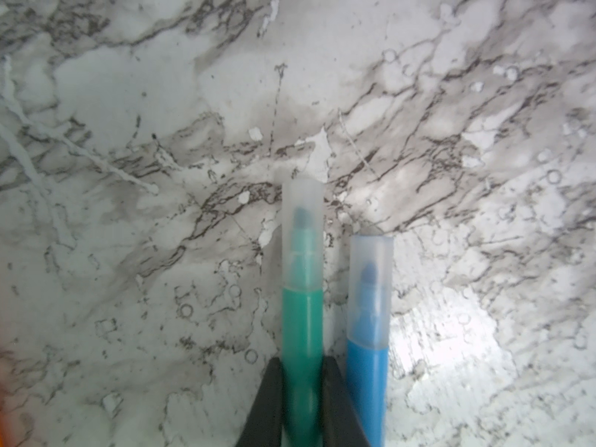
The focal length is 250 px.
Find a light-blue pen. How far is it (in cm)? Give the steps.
Location: (361, 289)
Edges: (347, 340), (388, 342)
Size in the image = √((388 − 347)² + (342 − 340)²) = 41 px
Actual size ≈ 1.3 cm
Distance from the camera = focal length × actual size / size in the image = 250 × 1.3 / 41 = 7.9 cm
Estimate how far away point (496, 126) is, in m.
0.089
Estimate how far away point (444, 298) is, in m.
0.091
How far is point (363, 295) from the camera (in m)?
0.083
